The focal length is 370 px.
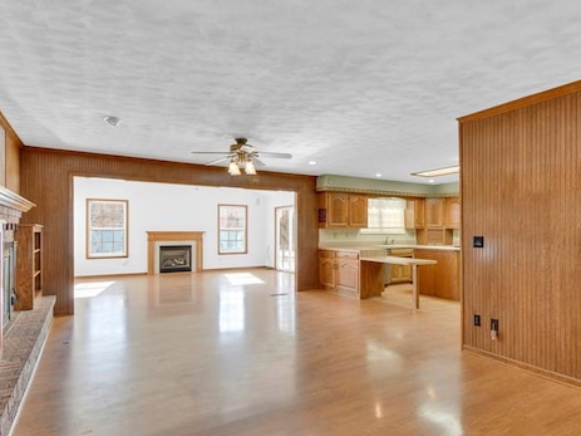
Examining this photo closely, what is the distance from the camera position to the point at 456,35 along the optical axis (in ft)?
7.31

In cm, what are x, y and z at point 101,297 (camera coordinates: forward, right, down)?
(711, -349, 148)

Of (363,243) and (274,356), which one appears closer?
(274,356)

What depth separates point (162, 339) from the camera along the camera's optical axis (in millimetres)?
4363

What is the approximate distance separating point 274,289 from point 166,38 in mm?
6137

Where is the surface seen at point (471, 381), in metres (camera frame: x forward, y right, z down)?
(3.00, 1.53, 1.38)

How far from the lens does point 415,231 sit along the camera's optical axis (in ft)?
30.9

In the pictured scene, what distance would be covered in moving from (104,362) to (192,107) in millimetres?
2576

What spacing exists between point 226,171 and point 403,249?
13.1 feet

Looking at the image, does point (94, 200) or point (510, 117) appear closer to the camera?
point (510, 117)

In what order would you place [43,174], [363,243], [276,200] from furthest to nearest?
[276,200] > [363,243] > [43,174]

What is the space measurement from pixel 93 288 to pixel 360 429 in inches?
293

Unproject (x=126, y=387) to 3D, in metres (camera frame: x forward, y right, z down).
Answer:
(3.06, -1.33, 1.38)

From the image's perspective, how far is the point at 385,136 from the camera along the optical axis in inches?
180

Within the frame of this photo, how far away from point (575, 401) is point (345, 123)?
3.21m

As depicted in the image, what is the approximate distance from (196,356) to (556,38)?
3895 mm

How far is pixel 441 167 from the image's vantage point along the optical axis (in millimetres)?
6628

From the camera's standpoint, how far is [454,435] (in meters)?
2.19

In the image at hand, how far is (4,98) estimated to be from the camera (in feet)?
11.6

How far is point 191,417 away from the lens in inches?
100

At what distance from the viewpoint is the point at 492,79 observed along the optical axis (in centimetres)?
286

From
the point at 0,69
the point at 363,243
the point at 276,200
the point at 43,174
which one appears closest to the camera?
the point at 0,69
